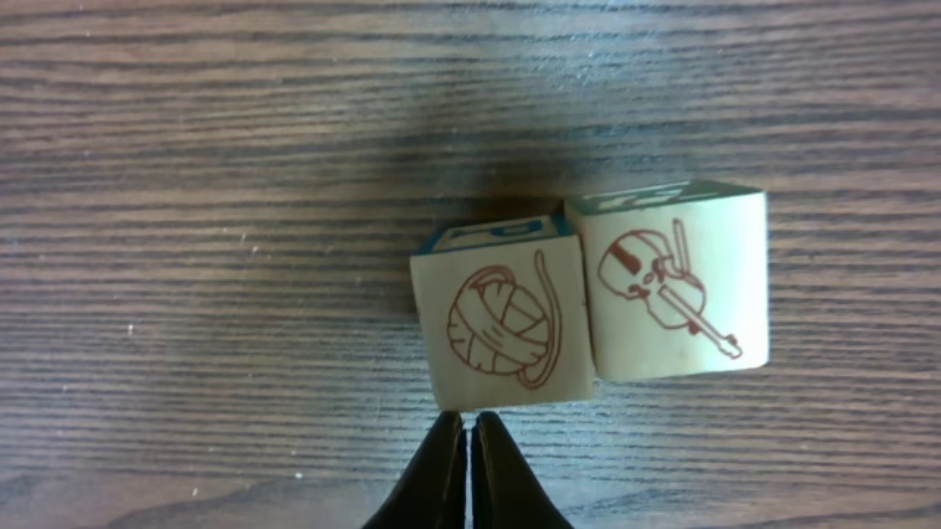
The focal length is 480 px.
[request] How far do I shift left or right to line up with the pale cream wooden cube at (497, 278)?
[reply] Right by 0.5cm
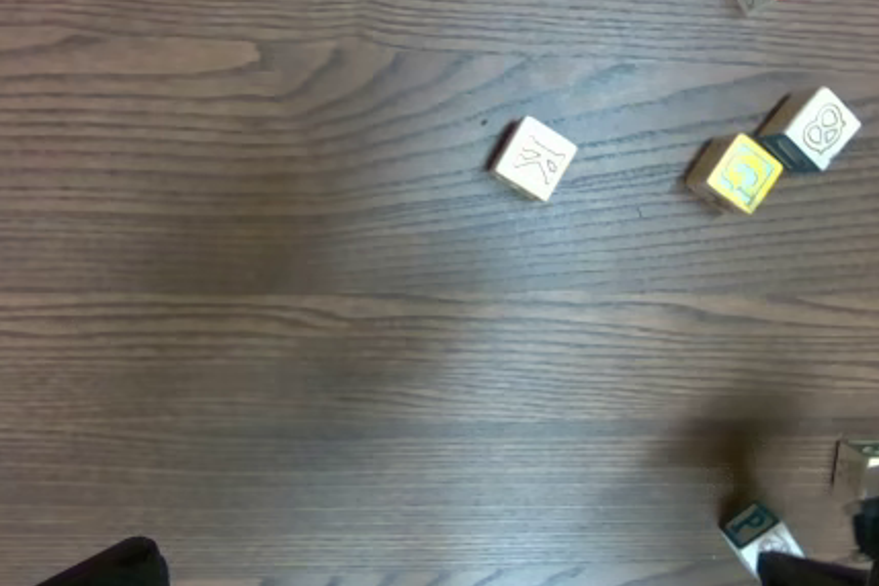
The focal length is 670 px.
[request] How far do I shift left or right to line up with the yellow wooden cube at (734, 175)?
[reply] Right by 11.3cm
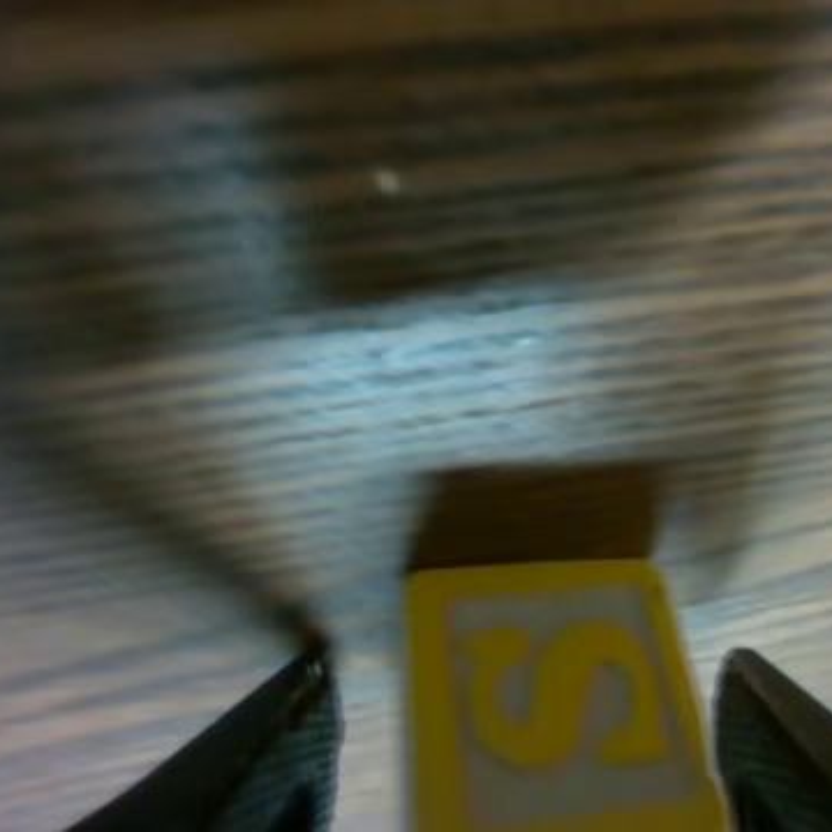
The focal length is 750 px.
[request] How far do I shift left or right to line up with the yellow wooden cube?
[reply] Right by 0.4cm
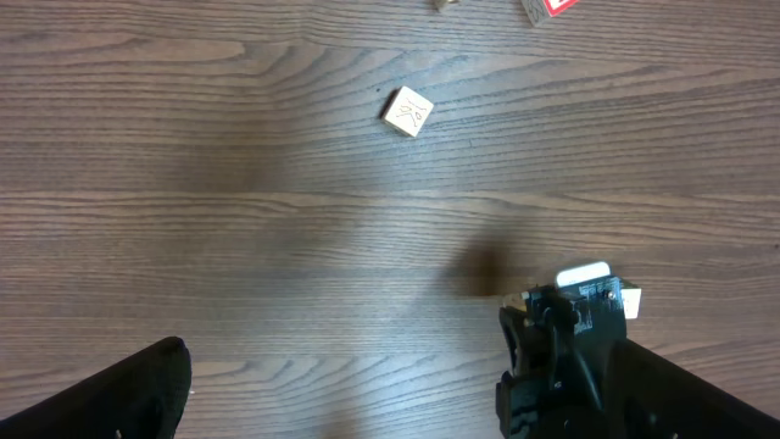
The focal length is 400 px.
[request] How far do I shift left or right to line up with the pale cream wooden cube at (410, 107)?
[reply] Right by 1.5cm
